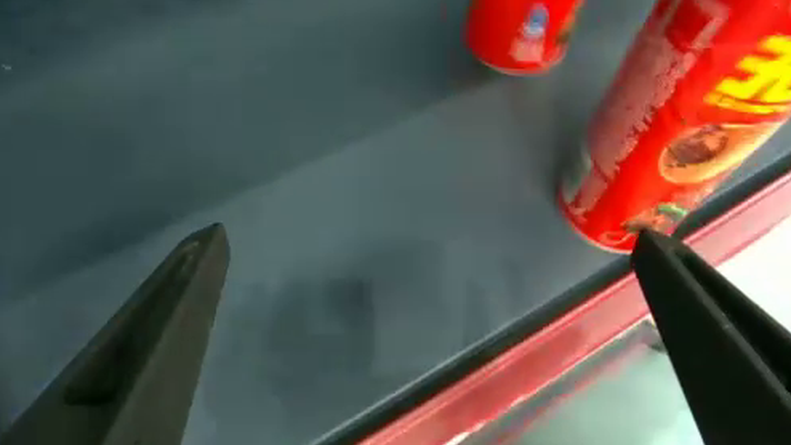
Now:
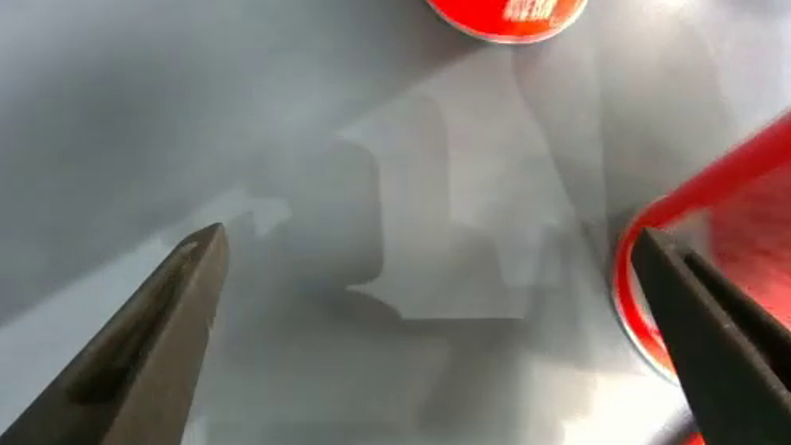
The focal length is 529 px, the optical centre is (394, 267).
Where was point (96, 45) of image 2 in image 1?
[293, 57]
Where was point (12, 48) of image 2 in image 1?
[247, 57]
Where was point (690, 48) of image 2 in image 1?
hidden
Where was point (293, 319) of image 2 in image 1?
[401, 197]
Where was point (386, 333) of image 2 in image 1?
[453, 208]
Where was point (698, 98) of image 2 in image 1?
hidden
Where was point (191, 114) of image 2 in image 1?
[345, 93]
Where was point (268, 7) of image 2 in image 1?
[389, 42]
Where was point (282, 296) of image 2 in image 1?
[395, 186]
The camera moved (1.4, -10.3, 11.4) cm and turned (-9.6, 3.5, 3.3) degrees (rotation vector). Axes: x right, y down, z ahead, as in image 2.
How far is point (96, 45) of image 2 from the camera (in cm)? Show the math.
Same point in image 1: (293, 57)
Lens distortion: small
Without the rotation = (293, 57) rotated by (9.6, -3.5, -3.3) degrees = (233, -50)
Disparity in x = 233 - 96 = 137 px
Pixels from centre = 233 - 394 = -161 px
Depth = (focal length × move right - pixels from centre × move ahead) / disparity = (529 × 1.4 - (-161) × 11.4) / 137 = (740.6 - (-1835.4)) / 137 = 2576 / 137 = 18.8 cm
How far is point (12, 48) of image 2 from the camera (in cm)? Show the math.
Same point in image 1: (247, 57)
Lens distortion: small
Without the rotation = (247, 57) rotated by (9.6, -3.5, -3.3) degrees = (181, -49)
Disparity in x = 181 - 12 = 169 px
Pixels from centre = 181 - 394 = -213 px
Depth = (focal length × move right - pixels from centre × move ahead) / disparity = (529 × 1.4 - (-213) × 11.4) / 169 = (740.6 - (-2428.2)) / 169 = 3168.8 / 169 = 18.8 cm
